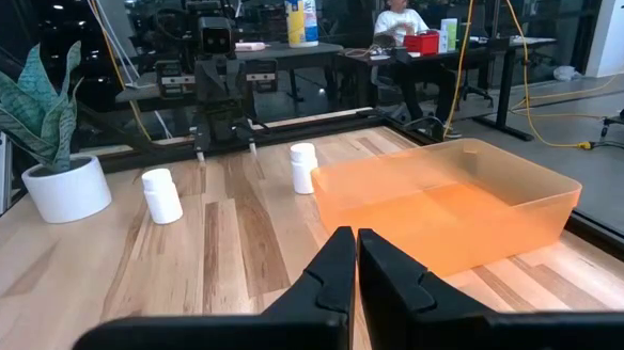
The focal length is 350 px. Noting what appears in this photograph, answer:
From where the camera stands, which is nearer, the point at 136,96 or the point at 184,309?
the point at 184,309

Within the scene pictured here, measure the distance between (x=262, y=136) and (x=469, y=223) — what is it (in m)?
0.54

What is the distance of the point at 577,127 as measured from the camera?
3111 mm

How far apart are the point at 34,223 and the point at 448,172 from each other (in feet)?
2.05

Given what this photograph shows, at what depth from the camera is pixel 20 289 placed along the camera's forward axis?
15.39 inches

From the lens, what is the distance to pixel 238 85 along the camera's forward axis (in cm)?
55.9

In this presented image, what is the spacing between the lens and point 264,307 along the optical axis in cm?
32.9

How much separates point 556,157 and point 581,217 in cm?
274.3

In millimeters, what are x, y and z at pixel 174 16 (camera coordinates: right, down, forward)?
(-224, -260, 578)

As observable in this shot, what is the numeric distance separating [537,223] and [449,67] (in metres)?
2.77

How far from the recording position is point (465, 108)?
368.3cm

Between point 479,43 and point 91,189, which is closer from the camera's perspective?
point 91,189

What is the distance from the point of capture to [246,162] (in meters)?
0.68

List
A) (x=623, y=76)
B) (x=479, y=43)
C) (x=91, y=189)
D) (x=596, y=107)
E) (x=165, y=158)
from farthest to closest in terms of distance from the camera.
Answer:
1. (x=623, y=76)
2. (x=596, y=107)
3. (x=479, y=43)
4. (x=165, y=158)
5. (x=91, y=189)

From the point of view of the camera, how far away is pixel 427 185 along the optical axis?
0.50m

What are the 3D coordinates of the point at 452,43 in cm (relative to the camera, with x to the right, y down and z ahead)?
(106.5, -99.9, 258.3)

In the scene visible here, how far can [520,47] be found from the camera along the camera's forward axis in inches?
111.56
